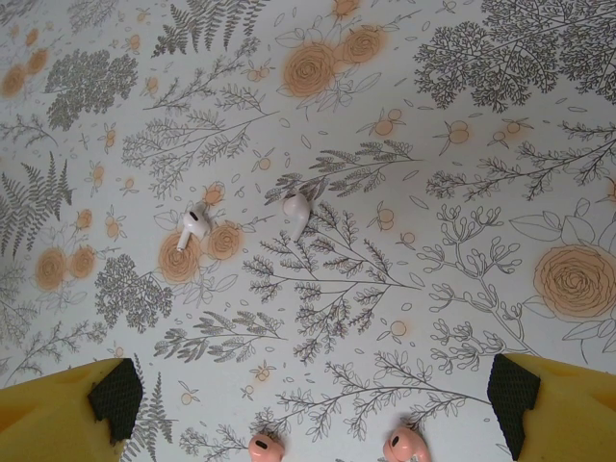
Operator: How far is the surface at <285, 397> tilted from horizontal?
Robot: about 0 degrees
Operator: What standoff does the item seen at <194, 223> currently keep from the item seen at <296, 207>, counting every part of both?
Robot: about 6.5 centimeters
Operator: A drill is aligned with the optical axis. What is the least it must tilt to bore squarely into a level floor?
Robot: about 24 degrees
